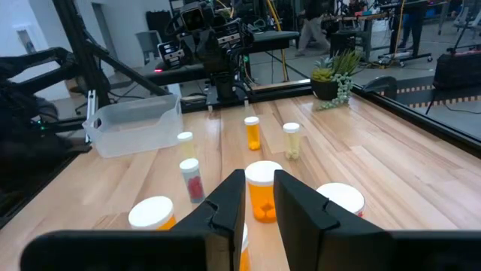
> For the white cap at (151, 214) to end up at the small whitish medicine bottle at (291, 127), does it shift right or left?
right
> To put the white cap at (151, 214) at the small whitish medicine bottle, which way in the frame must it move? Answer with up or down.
up
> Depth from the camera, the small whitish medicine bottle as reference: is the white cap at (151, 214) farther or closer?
closer
